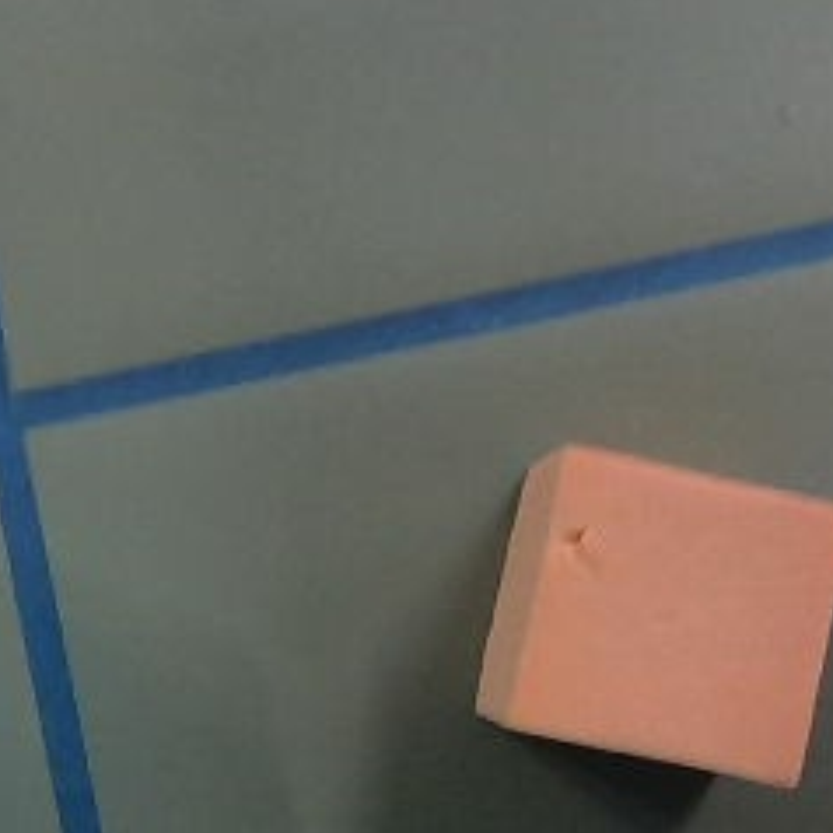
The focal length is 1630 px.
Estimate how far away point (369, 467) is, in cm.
40.6
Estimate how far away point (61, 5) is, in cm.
41.2
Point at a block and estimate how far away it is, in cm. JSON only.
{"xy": [670, 593], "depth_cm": 34.6}
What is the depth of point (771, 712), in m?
0.344
